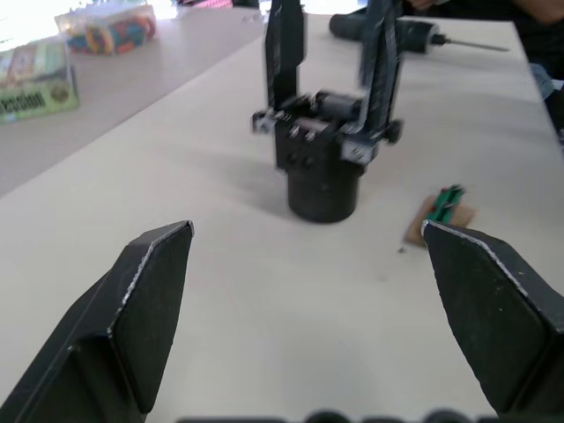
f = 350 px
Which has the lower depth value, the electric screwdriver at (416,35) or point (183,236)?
Point (183,236).
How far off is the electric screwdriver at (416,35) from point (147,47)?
About 40.8 centimeters.
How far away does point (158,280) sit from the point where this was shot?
About 7.5 centimeters.
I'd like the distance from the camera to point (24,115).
About 33.8 centimeters.
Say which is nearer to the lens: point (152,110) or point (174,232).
Point (174,232).
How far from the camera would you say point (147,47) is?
About 56.3 centimeters.
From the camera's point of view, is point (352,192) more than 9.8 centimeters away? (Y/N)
Y.
